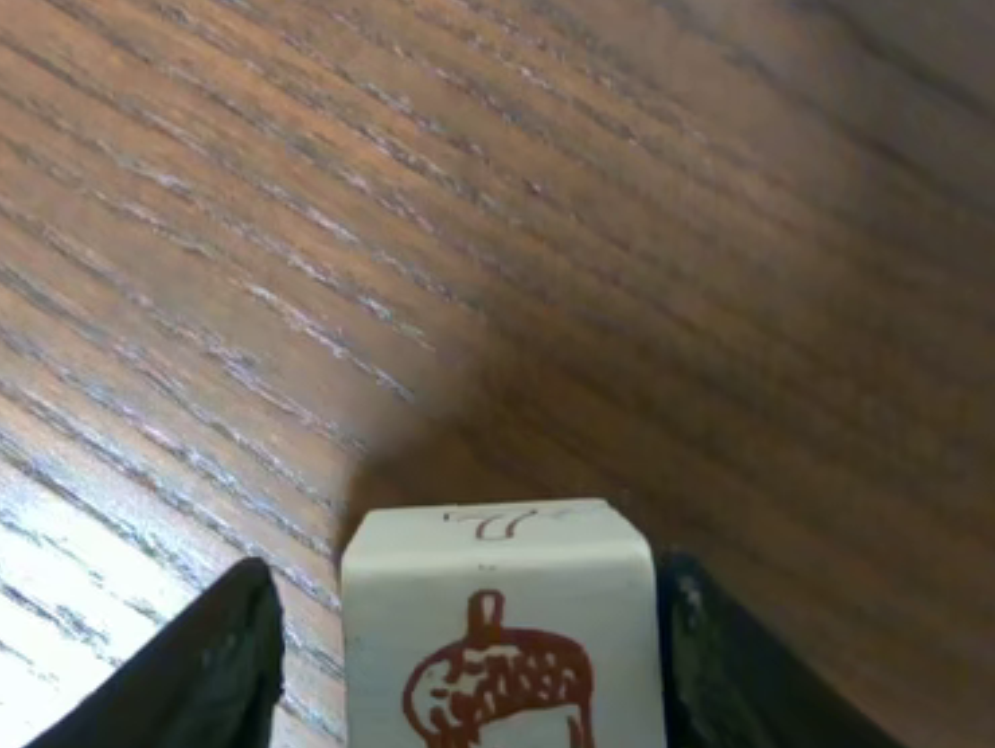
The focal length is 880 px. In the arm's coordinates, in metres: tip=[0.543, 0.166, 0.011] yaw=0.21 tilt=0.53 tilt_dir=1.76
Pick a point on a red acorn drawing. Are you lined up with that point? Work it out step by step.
Red acorn drawing: pixel (498, 636)
Spot straight below the gripper: (446, 631)
Offset right in the image ≈ 0.005 m
Offset up in the image ≈ 0.001 m
Image right, in the arm's axes = (cos(yaw), sin(yaw)) = (cos(0.21), sin(0.21)) = (0.978, 0.208)
Image up, in the arm's axes = (-sin(yaw), cos(yaw)) = (-0.208, 0.978)
Move = offset right * image right + offset up * image up = 0.005 * (0.978, 0.208) + 0.001 * (-0.208, 0.978) = (0.005, 0.002) m
Target = tip + move = (0.543, 0.166) + (0.005, 0.002) = (0.548, 0.168) m
Length of the move = sqrt(0.005^2 + 0.002^2) = 0.005 m
Lined up (within 0.02 m)? 0.005 < 0.02, so yes
